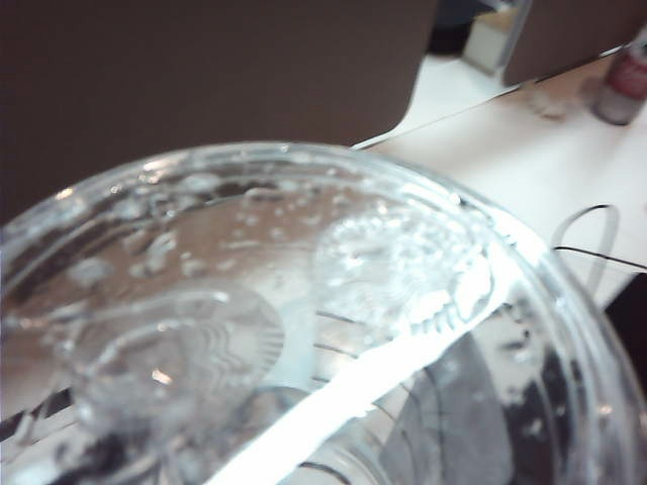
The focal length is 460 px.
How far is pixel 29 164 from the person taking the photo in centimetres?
34.3

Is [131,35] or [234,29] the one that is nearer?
[131,35]

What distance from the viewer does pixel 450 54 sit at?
838 millimetres

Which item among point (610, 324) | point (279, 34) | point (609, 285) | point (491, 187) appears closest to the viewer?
point (279, 34)

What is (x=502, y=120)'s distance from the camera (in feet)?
2.27

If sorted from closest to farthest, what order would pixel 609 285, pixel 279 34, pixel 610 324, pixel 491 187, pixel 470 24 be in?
1. pixel 279 34
2. pixel 610 324
3. pixel 609 285
4. pixel 491 187
5. pixel 470 24

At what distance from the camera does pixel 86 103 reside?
1.113ft

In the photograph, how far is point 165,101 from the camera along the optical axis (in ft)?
1.24

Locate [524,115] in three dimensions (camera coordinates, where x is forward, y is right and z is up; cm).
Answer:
(71.2, 29.6, 19.8)

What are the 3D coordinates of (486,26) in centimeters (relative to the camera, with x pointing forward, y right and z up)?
(73.9, 24.7, 34.8)

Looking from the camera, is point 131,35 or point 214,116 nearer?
point 131,35

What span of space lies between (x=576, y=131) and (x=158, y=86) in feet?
1.99

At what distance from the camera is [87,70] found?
323mm

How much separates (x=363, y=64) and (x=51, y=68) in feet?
0.98

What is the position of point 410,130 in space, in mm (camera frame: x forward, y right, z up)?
(645, 111, 159)

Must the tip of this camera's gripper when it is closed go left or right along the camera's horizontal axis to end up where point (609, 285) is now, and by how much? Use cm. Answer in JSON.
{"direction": "right", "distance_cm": 29.7}

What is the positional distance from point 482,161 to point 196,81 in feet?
1.28

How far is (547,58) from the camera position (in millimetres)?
750

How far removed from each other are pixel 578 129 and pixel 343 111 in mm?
403

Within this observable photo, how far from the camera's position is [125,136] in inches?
14.86

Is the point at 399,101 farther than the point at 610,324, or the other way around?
the point at 399,101

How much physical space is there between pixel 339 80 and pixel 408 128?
0.19 m

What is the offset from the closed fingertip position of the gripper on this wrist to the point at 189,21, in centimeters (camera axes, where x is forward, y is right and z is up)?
(25.0, -9.7, 20.4)

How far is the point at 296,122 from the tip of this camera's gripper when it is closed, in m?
0.43

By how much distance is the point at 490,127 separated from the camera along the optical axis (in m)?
0.67

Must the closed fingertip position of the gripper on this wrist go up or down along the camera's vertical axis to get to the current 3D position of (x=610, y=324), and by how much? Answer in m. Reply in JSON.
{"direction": "down", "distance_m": 0.038}

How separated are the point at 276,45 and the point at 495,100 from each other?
0.45m
